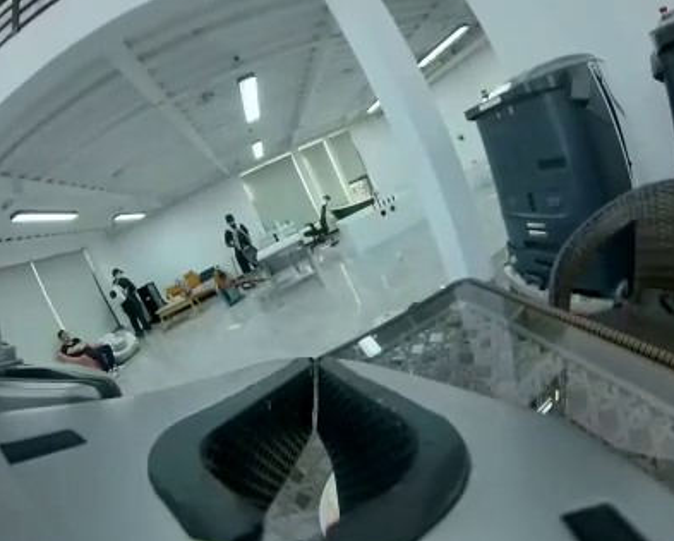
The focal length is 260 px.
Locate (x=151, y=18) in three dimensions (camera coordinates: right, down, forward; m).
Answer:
(-1.038, -1.400, 0.836)

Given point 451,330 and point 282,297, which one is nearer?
point 451,330

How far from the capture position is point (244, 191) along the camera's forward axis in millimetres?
5048

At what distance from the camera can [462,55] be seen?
11.015 ft

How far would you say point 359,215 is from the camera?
4.104m

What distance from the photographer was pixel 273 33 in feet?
5.920

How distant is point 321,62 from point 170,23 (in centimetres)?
193.7

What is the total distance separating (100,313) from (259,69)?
5833mm

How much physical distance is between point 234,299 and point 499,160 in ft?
15.179

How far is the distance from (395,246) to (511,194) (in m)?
2.861

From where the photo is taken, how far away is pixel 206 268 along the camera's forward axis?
17.193 ft

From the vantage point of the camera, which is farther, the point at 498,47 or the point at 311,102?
the point at 311,102

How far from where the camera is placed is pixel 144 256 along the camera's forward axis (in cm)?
488.7

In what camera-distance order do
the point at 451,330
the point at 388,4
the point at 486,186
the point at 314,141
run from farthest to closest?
the point at 314,141
the point at 486,186
the point at 388,4
the point at 451,330

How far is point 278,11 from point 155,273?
5.521 metres

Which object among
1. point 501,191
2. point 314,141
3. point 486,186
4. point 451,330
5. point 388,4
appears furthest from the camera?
point 314,141

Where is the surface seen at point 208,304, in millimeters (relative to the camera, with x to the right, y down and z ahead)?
(-2625, 759, 5002)

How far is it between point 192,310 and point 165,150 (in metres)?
3.300

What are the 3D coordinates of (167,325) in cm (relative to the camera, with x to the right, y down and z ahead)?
(-344.3, 122.0, 472.3)

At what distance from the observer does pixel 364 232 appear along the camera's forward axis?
4184 mm

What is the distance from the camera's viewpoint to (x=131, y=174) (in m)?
3.102

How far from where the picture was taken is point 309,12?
66.91 inches

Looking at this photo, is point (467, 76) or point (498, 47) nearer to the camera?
point (498, 47)
